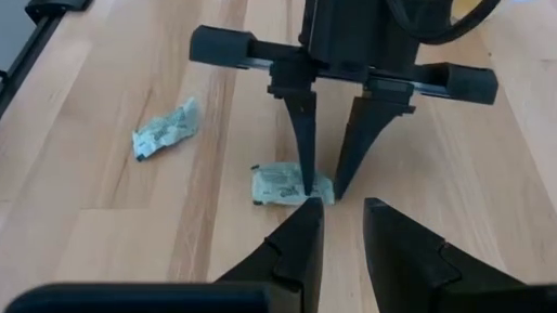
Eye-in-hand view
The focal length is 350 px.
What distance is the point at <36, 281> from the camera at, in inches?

8.9 inches

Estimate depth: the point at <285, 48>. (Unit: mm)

216 millimeters

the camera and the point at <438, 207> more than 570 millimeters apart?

no

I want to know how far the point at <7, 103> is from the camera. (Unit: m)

0.310 meters

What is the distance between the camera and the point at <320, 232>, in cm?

8.3 centimeters

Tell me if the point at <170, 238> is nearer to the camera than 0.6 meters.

yes

